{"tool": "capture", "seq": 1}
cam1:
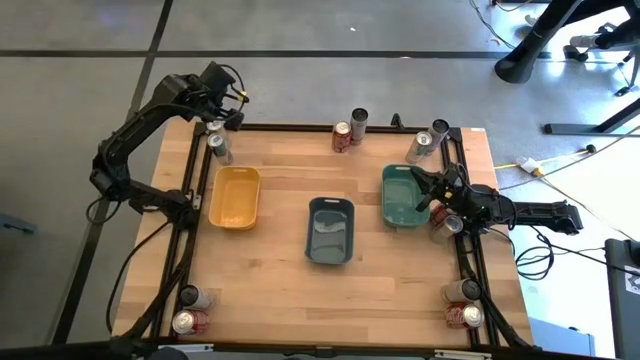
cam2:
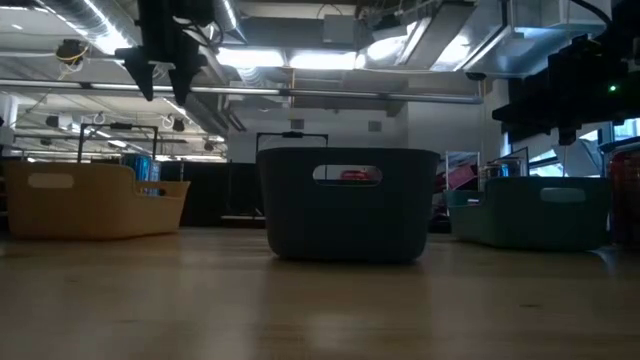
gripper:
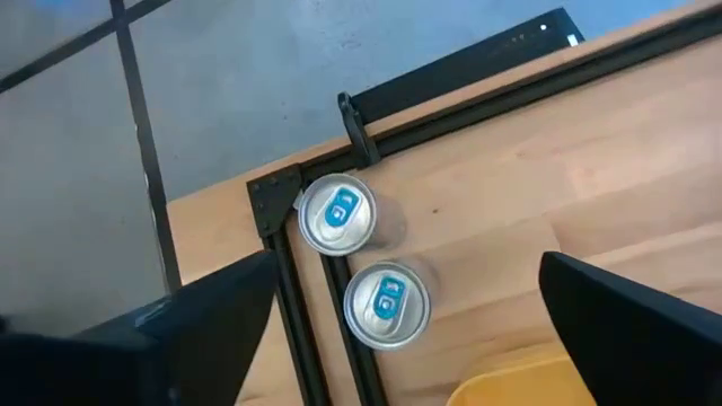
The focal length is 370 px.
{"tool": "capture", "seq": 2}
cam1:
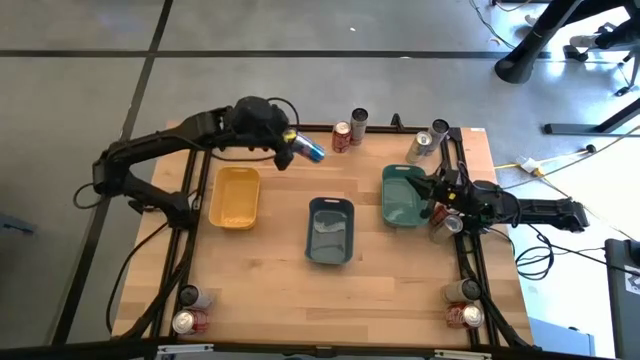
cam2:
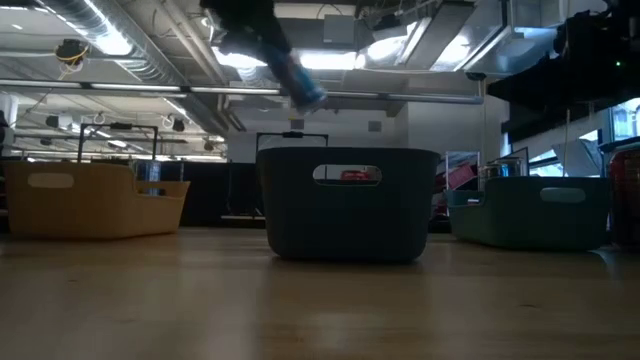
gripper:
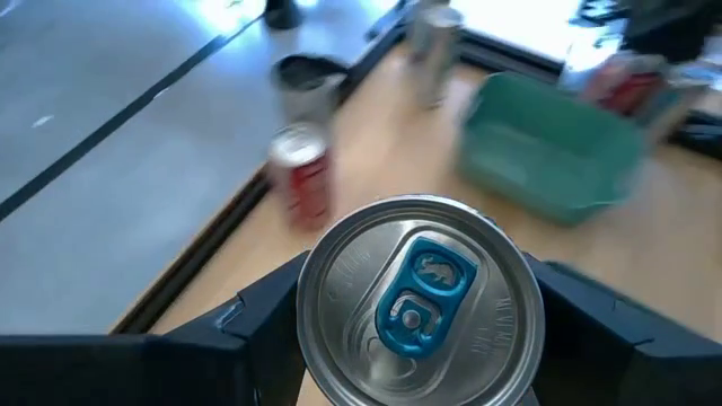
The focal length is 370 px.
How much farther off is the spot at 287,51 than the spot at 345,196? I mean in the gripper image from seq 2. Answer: 149.4 centimeters
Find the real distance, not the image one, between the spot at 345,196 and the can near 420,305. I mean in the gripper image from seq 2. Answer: 39.4 centimeters
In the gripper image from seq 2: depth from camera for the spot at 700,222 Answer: 46.7 centimeters
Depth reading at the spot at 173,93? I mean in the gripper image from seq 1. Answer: 150.7 centimeters
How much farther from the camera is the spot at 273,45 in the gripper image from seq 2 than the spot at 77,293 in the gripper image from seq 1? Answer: 44.6 centimeters
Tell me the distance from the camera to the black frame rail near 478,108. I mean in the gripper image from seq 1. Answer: 34.1 centimeters
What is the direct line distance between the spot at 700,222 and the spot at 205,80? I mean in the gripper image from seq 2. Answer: 193.8 centimeters
